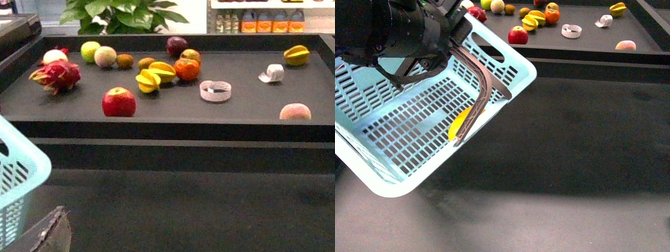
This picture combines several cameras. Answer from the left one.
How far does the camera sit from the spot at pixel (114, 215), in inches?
29.0 inches.

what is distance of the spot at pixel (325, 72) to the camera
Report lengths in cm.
129.0 centimeters.

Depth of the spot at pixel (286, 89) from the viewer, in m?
1.184 meters.

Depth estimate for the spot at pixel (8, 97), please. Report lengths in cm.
121.8 centimeters.

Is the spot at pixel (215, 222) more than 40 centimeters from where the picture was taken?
Yes.

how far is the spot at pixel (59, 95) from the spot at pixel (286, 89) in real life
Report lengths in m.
0.723 meters.

